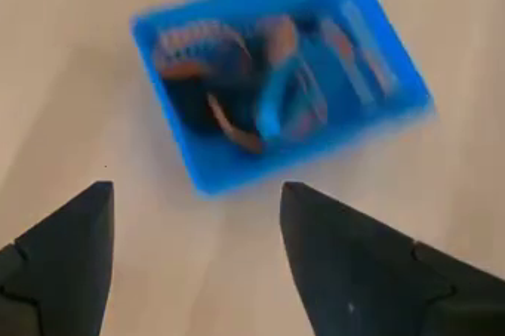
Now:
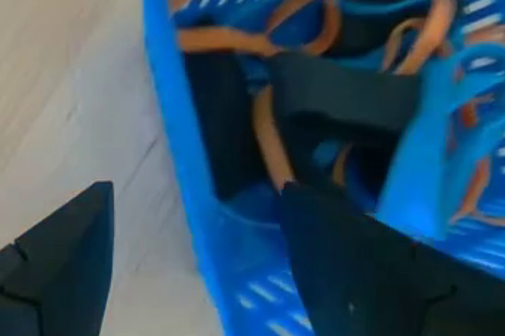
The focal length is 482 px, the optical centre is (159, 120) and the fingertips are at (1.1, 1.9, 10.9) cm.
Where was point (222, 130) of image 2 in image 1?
[194, 107]
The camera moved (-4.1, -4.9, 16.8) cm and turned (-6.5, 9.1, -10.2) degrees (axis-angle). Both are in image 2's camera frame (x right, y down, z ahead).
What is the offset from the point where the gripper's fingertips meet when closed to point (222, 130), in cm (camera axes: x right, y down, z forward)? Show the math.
Same point in image 1: (194, 107)
Lens distortion: small
Without the rotation = (194, 107) rotated by (6.5, -9.1, 10.2) degrees = (124, 52)
Shift in x = 124 - 222 = -98 px
Pixels from centre = 124 - 159 = -35 px
Depth = (focal length * move right - pixels from centre * move ahead) / shift = (482 * (-4.1) - (-35) * 16.8) / (-98) = (-1976.2 - (-588)) / (-98) = -1388.2 / (-98) = 14.2 cm
Right of the camera = (x - centre x) * depth / focal length = (222 - 159) * 14.2 / 482 = 1.9 cm
Down from the camera = (y - centre y) * depth / focal length = (130 - 120) * 14.2 / 482 = 0.3 cm
From the fingertips = (right, down, depth) - fingertips = (1.9, 0.3, 14.2) - (1.1, 1.9, 10.9) = (0.8, -1.6, 3.3) cm
Would closing now pinch that exact spot? no
